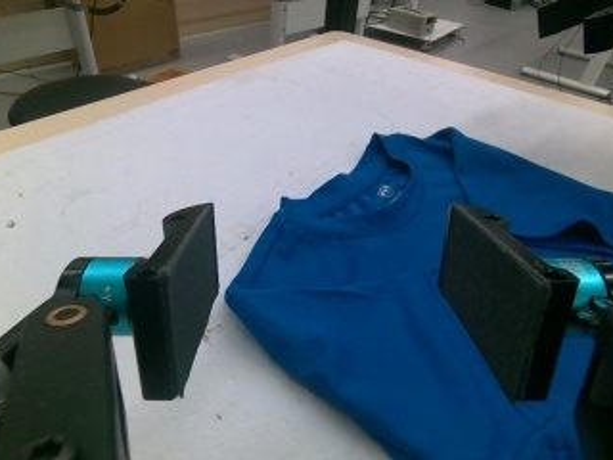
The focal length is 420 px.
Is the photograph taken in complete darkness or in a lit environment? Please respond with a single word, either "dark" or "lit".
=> lit
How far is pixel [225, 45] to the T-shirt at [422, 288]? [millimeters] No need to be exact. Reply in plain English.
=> Just about 2710 mm.
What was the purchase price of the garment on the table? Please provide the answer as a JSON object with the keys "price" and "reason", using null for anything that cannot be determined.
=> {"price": null, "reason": "The purchase price cannot be determined from the photograph."}
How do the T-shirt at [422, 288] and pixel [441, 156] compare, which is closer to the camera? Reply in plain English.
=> The T-shirt at [422, 288] is nearer the lens.
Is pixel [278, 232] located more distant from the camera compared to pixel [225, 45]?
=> no
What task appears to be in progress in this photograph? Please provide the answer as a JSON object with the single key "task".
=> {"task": "A gripper appears to be handling a blue shirt on a table, possibly in order to fold or arrange it."}
